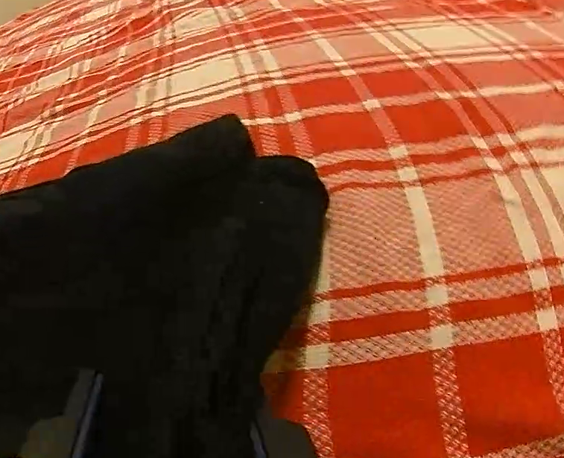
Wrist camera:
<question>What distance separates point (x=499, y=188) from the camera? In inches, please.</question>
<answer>around 6.6in</answer>
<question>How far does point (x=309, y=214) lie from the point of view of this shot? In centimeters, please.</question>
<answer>around 16.3cm</answer>
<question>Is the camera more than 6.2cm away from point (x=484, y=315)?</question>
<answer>yes</answer>
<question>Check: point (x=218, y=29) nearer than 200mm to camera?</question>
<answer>no</answer>
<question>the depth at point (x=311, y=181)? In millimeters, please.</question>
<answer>around 172mm</answer>
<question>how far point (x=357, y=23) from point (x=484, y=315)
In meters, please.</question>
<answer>around 0.258m</answer>
